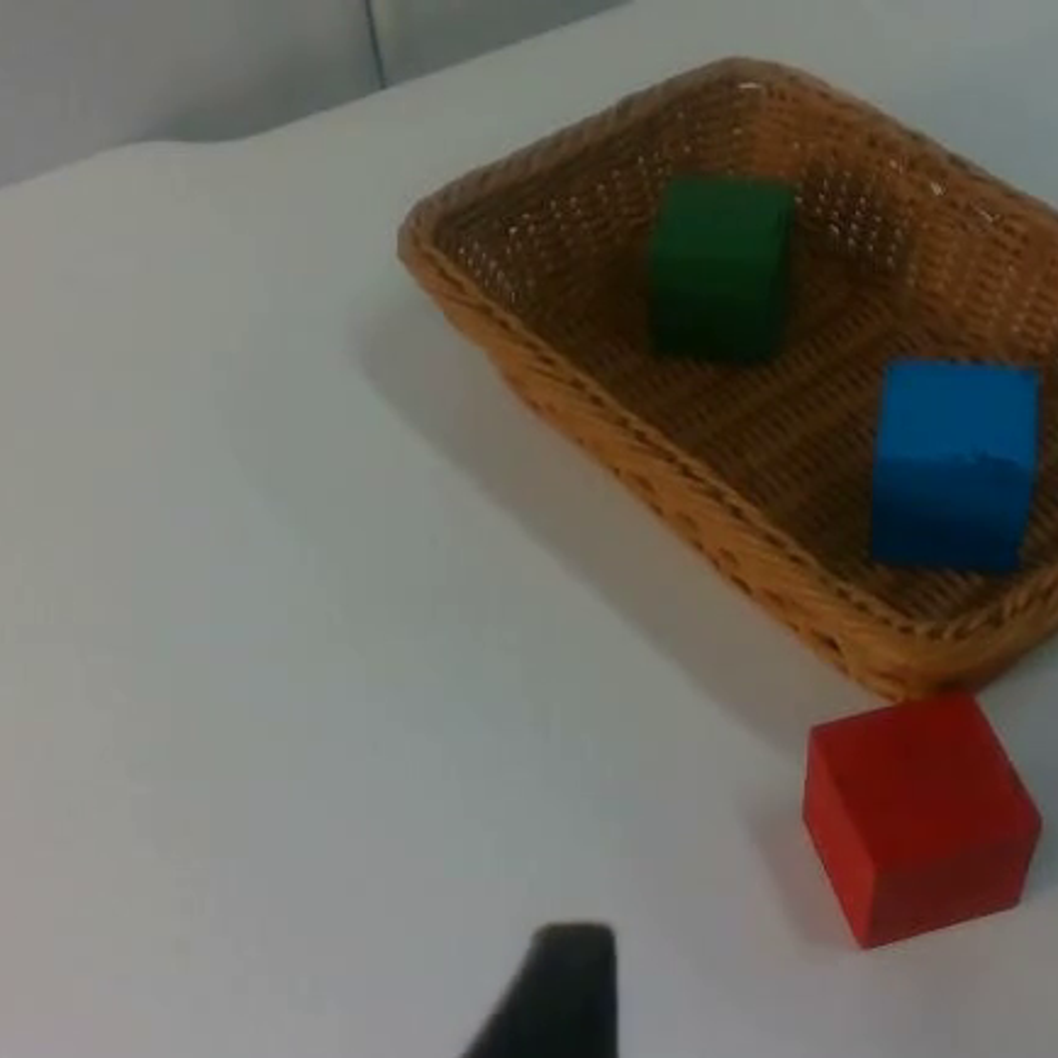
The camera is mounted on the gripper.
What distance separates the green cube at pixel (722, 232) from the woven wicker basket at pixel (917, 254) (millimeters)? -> 86 mm
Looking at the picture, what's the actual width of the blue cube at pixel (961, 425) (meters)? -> 0.050 m
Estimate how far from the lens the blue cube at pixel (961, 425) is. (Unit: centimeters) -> 47.7 cm
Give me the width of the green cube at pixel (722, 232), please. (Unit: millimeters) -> 50 mm
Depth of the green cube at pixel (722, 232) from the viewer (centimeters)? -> 54.9 cm
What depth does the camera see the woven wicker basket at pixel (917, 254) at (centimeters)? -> 58.5 cm
